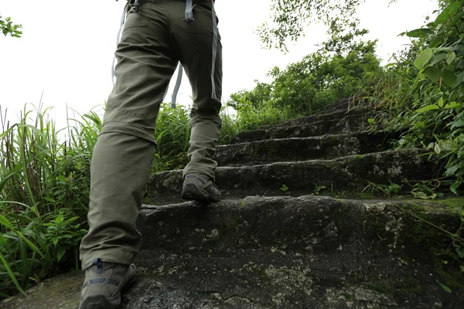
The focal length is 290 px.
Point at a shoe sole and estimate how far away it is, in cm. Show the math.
Position in the image: (197, 195)
Opposite edges: (182, 190), (220, 201)
Apparent size = √((220 − 182)² + (201 − 190)²) = 40 px
Actual size ≈ 18.4 cm
Distance = focal length × actual size / apparent size = 290 × 18.4 / 40 = 133.4 cm
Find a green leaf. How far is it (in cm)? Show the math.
Position in the image: (419, 32)
Opposite edges: (406, 35), (432, 31)
Apparent size = √((432 − 406)² + (35 − 31)²) = 26 px
Actual size ≈ 8.6 cm
Distance = focal length × actual size / apparent size = 290 × 8.6 / 26 = 95.9 cm
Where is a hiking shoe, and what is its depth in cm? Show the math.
Position in the image: (199, 188)
Opposite edges: (183, 183), (220, 195)
Apparent size = √((220 − 183)² + (195 − 183)²) = 39 px
Actual size ≈ 18.2 cm
Distance = focal length × actual size / apparent size = 290 × 18.2 / 39 = 135.3 cm
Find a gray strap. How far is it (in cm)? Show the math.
Position in the image: (176, 86)
Opposite edges: (172, 107), (179, 62)
Apparent size = √((179 − 172)² + (107 − 62)²) = 46 px
Actual size ≈ 22.2 cm
Distance = focal length × actual size / apparent size = 290 × 22.2 / 46 = 140.0 cm
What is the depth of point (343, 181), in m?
1.70
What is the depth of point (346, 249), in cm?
113.1
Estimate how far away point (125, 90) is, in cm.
113.3
